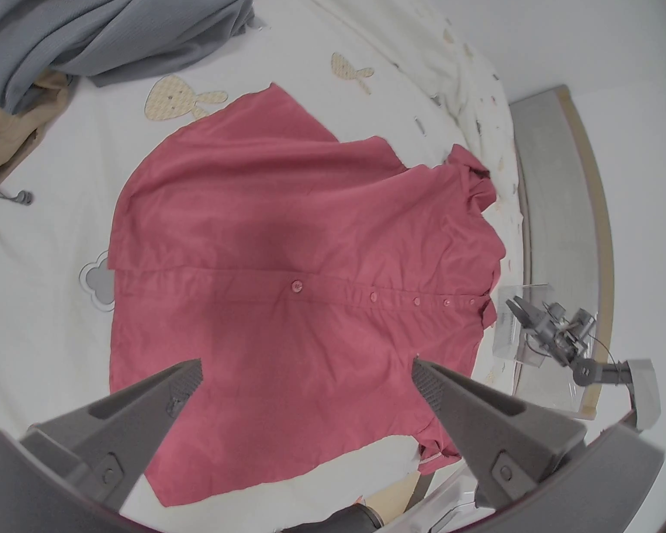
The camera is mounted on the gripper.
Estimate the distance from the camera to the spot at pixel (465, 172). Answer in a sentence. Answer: The depth is 0.378 meters.
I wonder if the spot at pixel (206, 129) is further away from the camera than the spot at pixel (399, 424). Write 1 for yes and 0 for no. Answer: 0
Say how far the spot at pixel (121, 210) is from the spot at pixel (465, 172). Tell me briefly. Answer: roughly 0.508 meters
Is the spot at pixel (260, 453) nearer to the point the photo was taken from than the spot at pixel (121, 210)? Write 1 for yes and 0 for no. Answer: 0
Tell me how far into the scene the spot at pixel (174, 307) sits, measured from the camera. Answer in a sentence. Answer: It's roughly 0.154 meters from the lens.
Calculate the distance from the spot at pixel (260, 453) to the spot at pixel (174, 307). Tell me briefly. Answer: 0.175 meters
